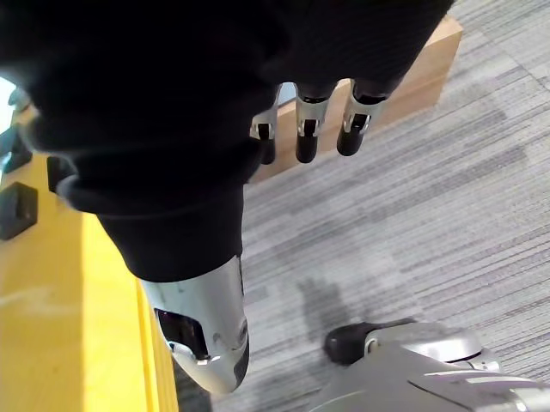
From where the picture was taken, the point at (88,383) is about 44.0 cm away.
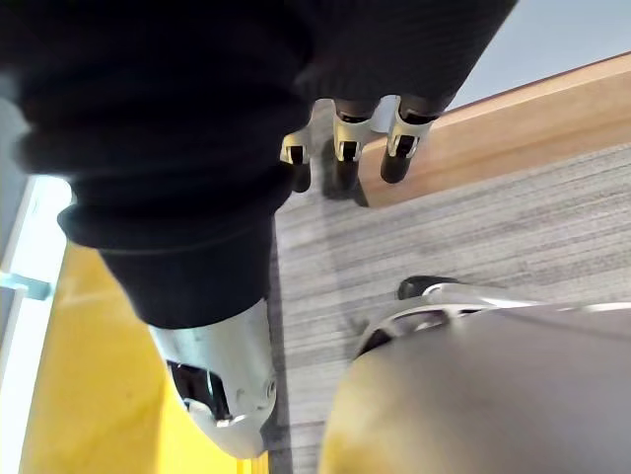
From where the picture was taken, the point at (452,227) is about 58.6 cm away.
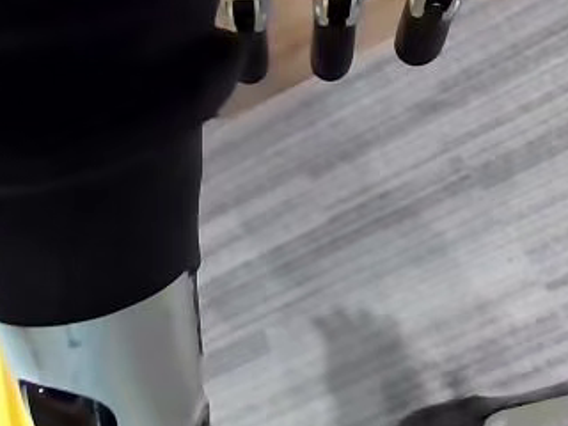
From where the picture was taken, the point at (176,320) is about 7.0 cm away.
